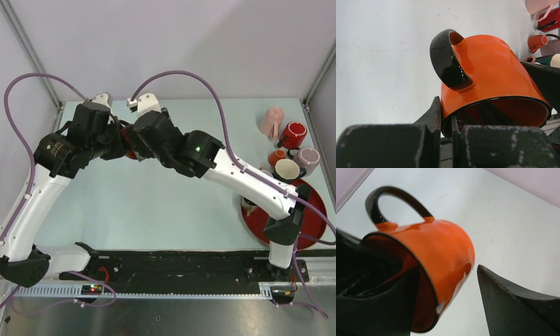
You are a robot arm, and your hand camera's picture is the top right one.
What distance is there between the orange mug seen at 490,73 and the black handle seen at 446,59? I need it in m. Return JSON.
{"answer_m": 0.038}
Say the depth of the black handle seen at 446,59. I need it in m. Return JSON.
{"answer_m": 0.088}
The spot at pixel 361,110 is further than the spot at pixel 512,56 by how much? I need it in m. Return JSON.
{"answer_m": 0.274}
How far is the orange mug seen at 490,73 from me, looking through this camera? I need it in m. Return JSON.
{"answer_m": 0.105}
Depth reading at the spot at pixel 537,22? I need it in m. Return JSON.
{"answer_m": 0.623}
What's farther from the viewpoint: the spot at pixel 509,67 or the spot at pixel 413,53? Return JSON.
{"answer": "spot at pixel 413,53"}
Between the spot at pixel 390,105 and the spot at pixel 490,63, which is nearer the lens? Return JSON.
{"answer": "spot at pixel 490,63"}
